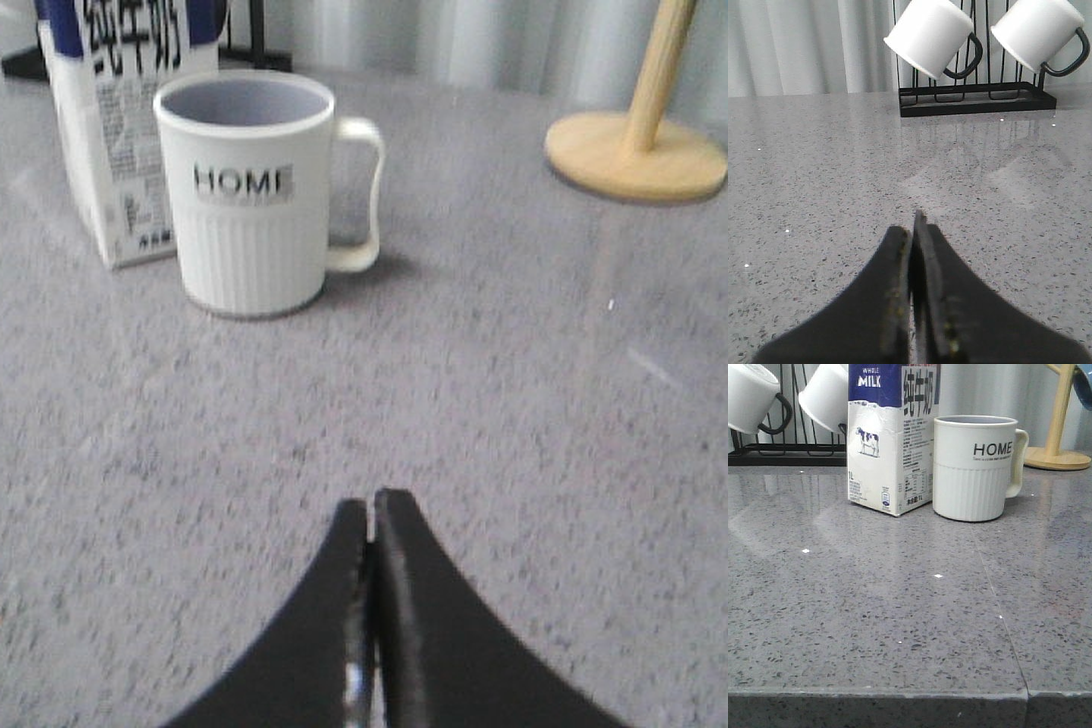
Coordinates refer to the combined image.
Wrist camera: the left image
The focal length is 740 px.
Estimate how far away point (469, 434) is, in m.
0.30
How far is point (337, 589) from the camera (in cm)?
8.6
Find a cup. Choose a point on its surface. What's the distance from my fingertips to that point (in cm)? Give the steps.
Where the fingertips would meet: at (377, 550), depth ~ 11.7 cm
Cup: at (254, 199), depth ~ 31.9 cm
Ahead = object depth - fingertip depth = 31.9 - 11.7 = 20.2 cm
Right of the fingertips ~ -5.2 cm
Down from the fingertips ~ -9.6 cm
Total distance = sqrt(ahead**2 + right**2 + down**2) = sqrt(20.2**2 + (-5.2)**2 + (-9.6)**2) = 23.0 cm
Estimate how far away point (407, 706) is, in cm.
6.6
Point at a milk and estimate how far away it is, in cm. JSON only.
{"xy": [126, 128], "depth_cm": 35.8}
